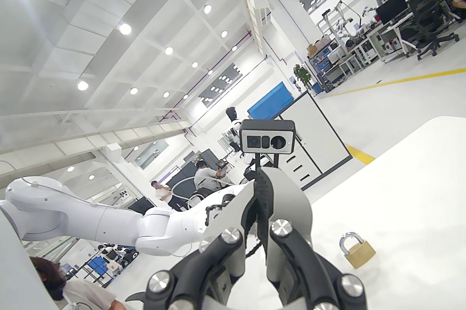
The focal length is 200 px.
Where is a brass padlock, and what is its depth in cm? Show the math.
Pixel: (361, 252)
Endpoints: (345, 256), (365, 240)
Size in the image = √((365 − 345)² + (256 − 240)²) = 26 px
True size ≈ 4.2 cm
Depth = focal length × true size / size in the image = 200 × 4.2 / 26 = 32.3 cm
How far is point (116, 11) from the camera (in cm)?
269.8
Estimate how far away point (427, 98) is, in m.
2.02
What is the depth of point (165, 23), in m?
3.54
